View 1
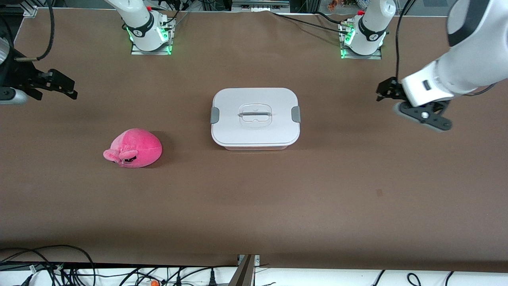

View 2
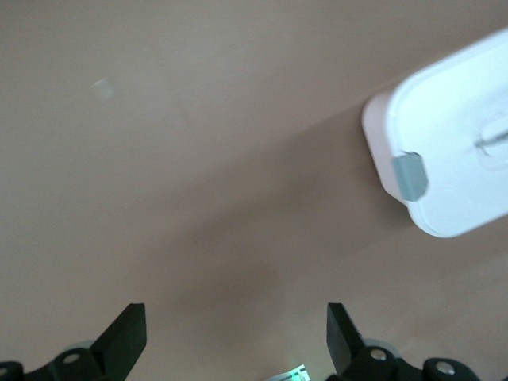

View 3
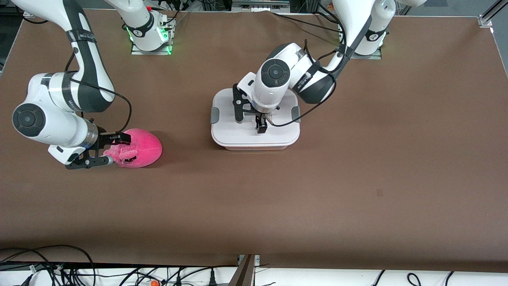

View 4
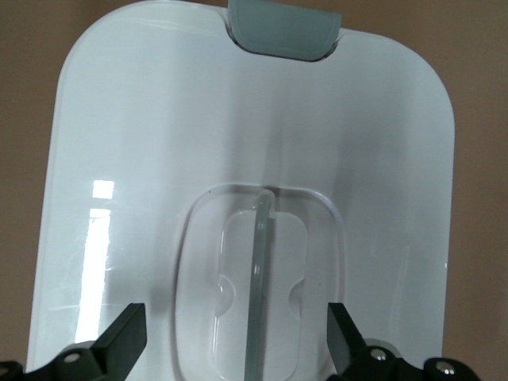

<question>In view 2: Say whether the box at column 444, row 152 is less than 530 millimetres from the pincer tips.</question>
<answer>Yes.</answer>
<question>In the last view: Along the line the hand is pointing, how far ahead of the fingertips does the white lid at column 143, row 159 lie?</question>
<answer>17 millimetres.</answer>
